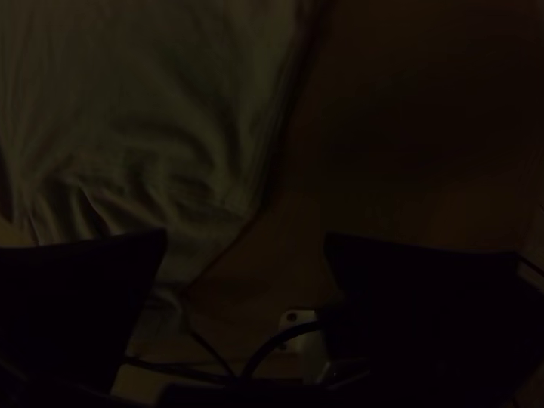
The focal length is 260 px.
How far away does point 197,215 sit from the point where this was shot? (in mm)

Close to 160 millimeters.

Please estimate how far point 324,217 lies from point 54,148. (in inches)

Approximately 8 inches.

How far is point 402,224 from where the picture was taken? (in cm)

Roughly 18 centimeters.

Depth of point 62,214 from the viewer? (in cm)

Approximately 15 centimeters.

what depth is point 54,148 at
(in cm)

Estimated at 14 centimeters.

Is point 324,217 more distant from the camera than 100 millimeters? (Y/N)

Y.

